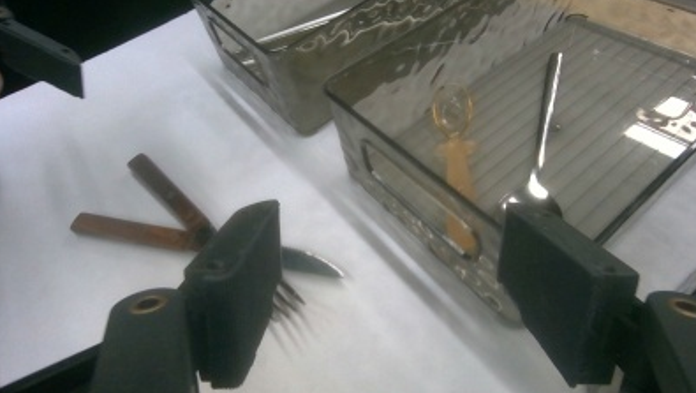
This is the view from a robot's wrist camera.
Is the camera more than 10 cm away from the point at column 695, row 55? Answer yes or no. Yes.
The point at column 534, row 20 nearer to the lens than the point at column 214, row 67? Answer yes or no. Yes.
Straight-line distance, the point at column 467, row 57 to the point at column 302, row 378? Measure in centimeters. 24.1 cm
